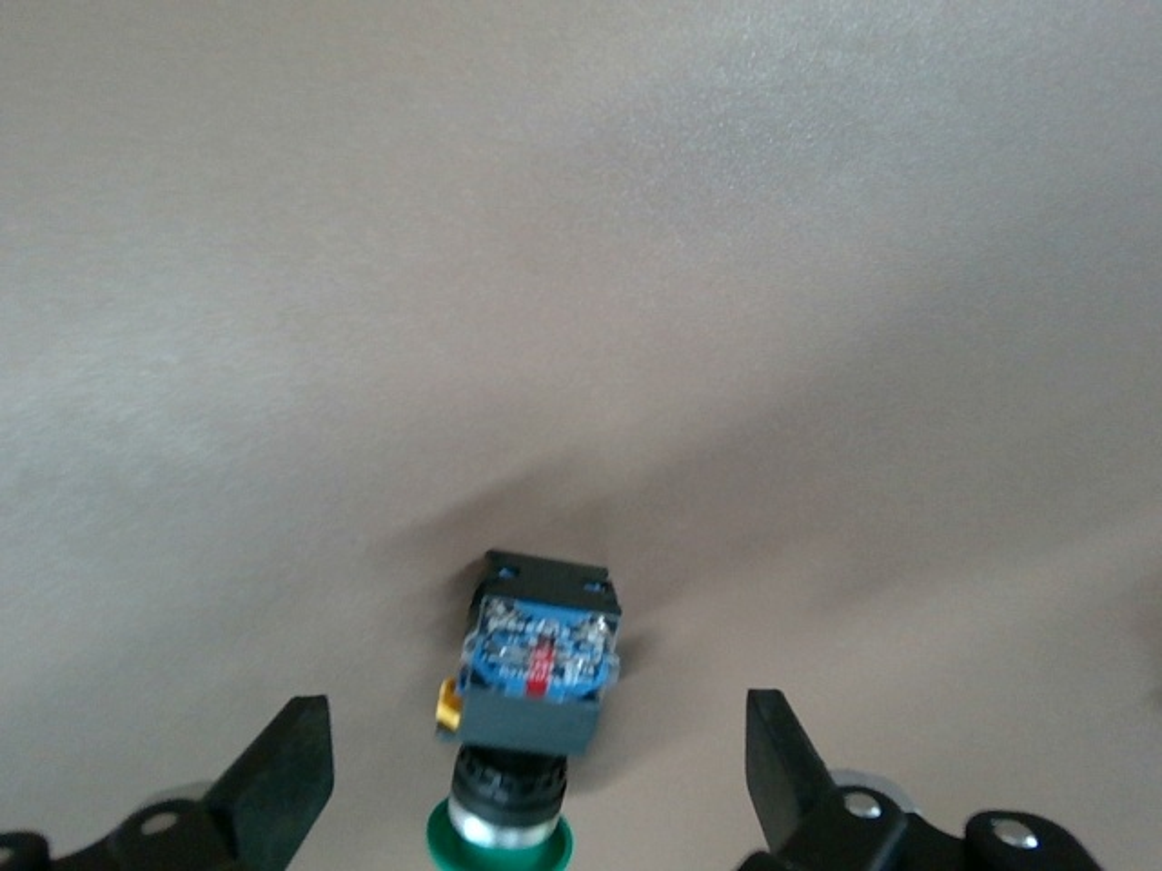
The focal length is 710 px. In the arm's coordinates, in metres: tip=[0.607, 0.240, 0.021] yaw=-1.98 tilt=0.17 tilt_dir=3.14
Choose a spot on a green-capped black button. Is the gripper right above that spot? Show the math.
Green-capped black button: pixel (527, 699)
Where the gripper would land: (542, 709)
Offset right in the image: about -0.003 m
Offset up in the image: about 0.003 m
Image right, in the arm's axes = (cos(yaw), sin(yaw)) = (cos(-1.98), sin(-1.98)) = (-0.398, -0.917)
Image up, in the arm's axes = (-sin(yaw), cos(yaw)) = (0.917, -0.398)
Move = offset right * image right + offset up * image up = -0.003 * (-0.398, -0.917) + 0.003 * (0.917, -0.398) = (0.004, 0.002) m
Target = tip + move = (0.607, 0.240) + (0.004, 0.002) = (0.611, 0.242) m
Distance to move = sqrt(0.004^2 + 0.002^2) = 0.004 m
Lined up (within 0.02 m)? 0.004 < 0.02, so yes
